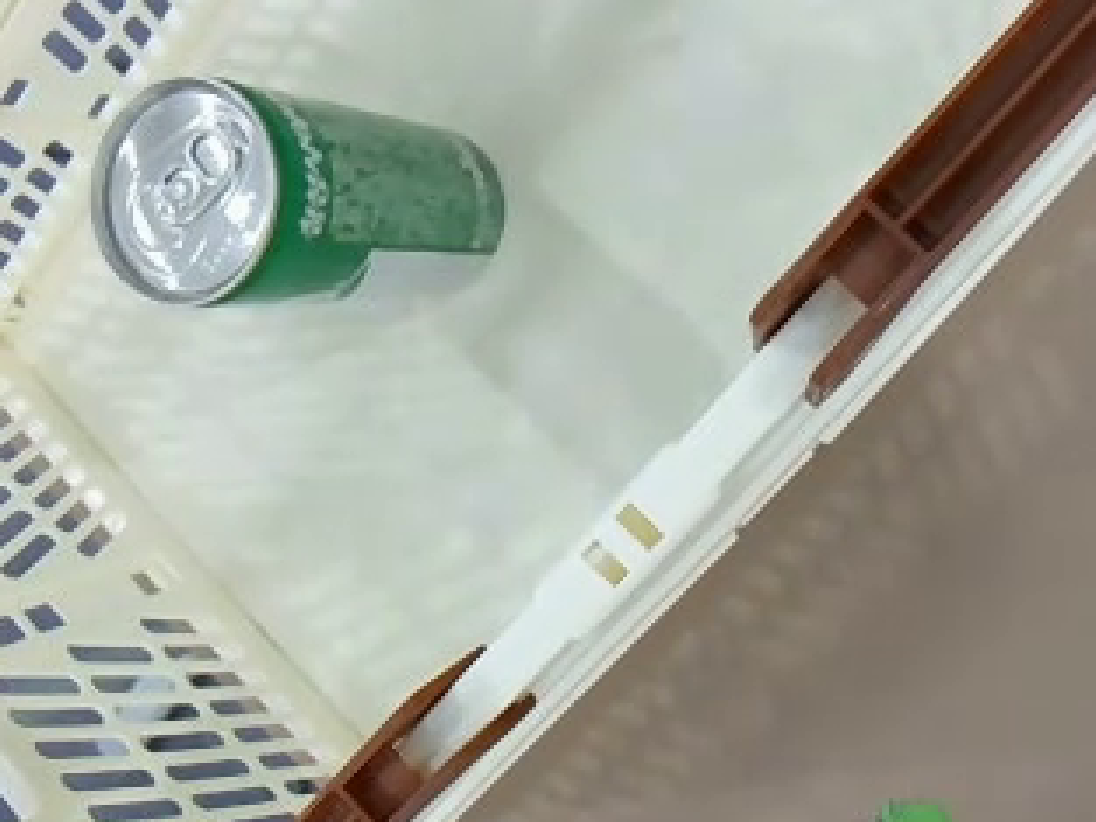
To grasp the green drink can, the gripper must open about 5 centimeters.
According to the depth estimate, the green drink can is 27 centimeters from the camera.
